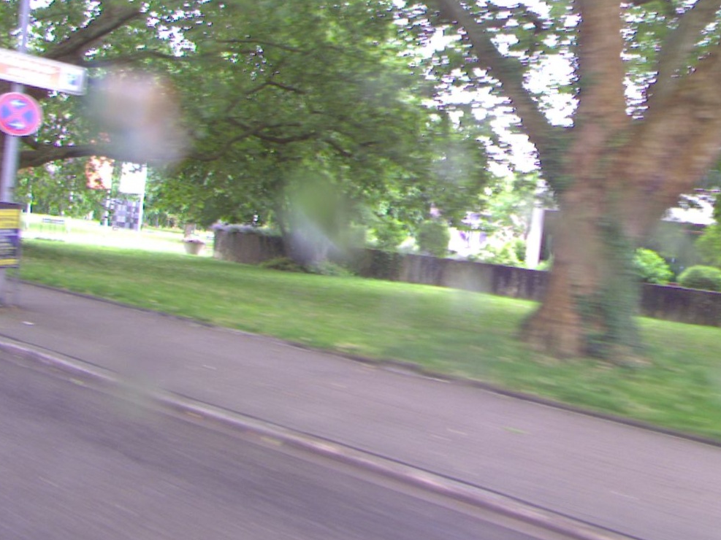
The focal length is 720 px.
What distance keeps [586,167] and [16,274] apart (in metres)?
12.1

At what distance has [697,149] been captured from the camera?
10099mm

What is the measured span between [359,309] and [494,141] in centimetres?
562

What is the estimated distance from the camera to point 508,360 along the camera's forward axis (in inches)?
363

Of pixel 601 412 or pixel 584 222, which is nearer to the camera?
pixel 601 412

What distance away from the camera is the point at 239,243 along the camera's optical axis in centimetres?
3778

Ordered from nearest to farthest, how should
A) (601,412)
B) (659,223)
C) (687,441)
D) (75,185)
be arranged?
(687,441) → (601,412) → (659,223) → (75,185)

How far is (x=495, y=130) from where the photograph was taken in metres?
18.8

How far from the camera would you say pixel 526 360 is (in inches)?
367

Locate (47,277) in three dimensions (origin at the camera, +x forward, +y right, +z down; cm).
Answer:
(1588, -613, 16)

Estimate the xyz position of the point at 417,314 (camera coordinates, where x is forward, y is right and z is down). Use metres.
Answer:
(16.50, 1.34, 0.99)

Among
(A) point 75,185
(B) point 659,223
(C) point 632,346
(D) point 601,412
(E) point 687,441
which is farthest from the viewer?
(A) point 75,185

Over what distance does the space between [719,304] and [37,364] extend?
75.9ft

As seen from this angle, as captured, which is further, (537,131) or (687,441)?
(537,131)

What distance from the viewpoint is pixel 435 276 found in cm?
3145

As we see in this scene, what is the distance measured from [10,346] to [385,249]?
2535 cm

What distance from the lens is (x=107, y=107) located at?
28.3 meters

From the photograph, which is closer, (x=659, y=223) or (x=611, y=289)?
(x=611, y=289)

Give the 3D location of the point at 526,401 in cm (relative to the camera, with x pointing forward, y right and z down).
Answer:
(785, 186, 142)

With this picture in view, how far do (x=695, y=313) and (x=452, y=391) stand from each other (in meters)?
20.5

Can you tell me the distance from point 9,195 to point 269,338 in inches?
570

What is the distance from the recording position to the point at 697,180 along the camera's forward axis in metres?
10.2

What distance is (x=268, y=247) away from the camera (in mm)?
36715
